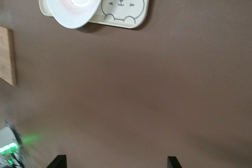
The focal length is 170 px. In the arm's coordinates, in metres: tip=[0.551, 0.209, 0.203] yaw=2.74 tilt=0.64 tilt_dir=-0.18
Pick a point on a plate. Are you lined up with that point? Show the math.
Plate: at (71, 11)
Going straight down, the gripper lands at: (186, 107)
Offset right in the picture ≈ -0.299 m
Offset up in the picture ≈ 0.206 m
Picture right, in the arm's axes = (cos(yaw), sin(yaw)) = (cos(2.74), sin(2.74)) = (-0.920, 0.391)
Picture up, in the arm's axes = (-sin(yaw), cos(yaw)) = (-0.391, -0.920)
Move = offset right · picture right + offset up · picture up = -0.299 · (-0.920, 0.391) + 0.206 · (-0.391, -0.920) = (0.195, -0.306) m
New position = tip + move = (0.551, 0.209) + (0.195, -0.306) = (0.746, -0.097) m
Distance to move = √(0.195² + (-0.306)²) = 0.363 m
Lined up (within 0.02 m)? 0.363 ≥ 0.02, so no
